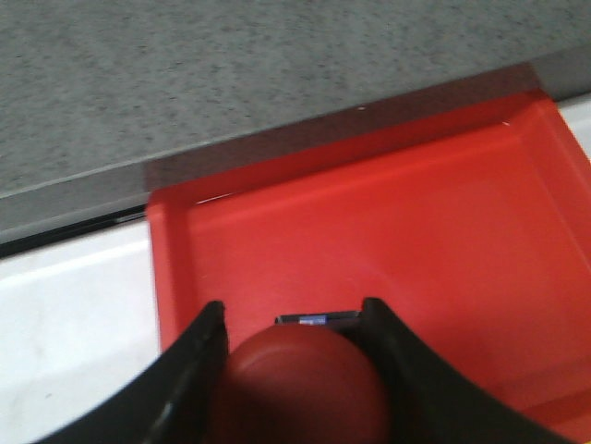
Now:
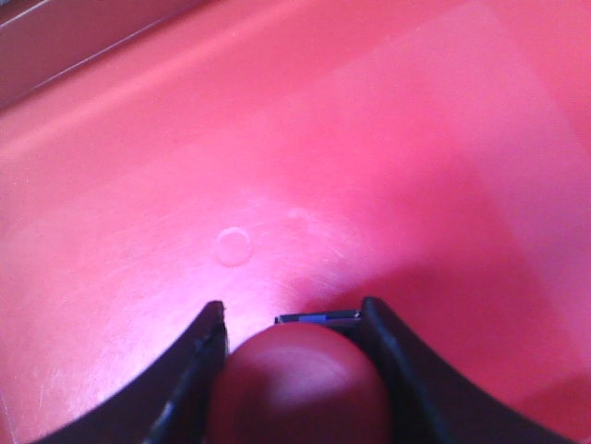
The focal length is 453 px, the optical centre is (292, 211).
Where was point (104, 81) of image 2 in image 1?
[290, 191]
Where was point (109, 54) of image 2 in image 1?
[296, 178]
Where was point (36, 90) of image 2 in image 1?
[253, 188]
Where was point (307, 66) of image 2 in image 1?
[400, 204]
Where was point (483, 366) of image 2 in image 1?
[477, 368]
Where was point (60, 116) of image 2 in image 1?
[263, 204]
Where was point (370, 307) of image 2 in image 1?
on the gripper
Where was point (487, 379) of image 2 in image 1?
[478, 374]
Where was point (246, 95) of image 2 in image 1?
[365, 212]
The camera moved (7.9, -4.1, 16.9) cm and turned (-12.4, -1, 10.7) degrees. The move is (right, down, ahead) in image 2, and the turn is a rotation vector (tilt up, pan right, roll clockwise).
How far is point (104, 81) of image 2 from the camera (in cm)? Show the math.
In image 1: (290, 191)
Lens distortion: small
Without the rotation = (290, 191) rotated by (12.4, 1, -10.7) degrees = (285, 91)
Disparity in x = 285 - 104 = 181 px
Pixels from centre = 285 - 292 = -7 px
Depth = (focal length * move right - pixels from centre * move ahead) / disparity = (453 * 7.9 - (-7) * 16.9) / 181 = (3578.7 - (-118.3)) / 181 = 3697 / 181 = 20.4 cm
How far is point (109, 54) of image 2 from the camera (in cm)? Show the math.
In image 1: (296, 178)
Lens distortion: small
Without the rotation = (296, 178) rotated by (12.4, 1, -10.7) degrees = (288, 76)
Disparity in x = 288 - 109 = 179 px
Pixels from centre = 288 - 292 = -4 px
Depth = (focal length * move right - pixels from centre * move ahead) / disparity = (453 * 7.9 - (-4) * 16.9) / 179 = (3578.7 - (-67.6)) / 179 = 3646.3 / 179 = 20.4 cm
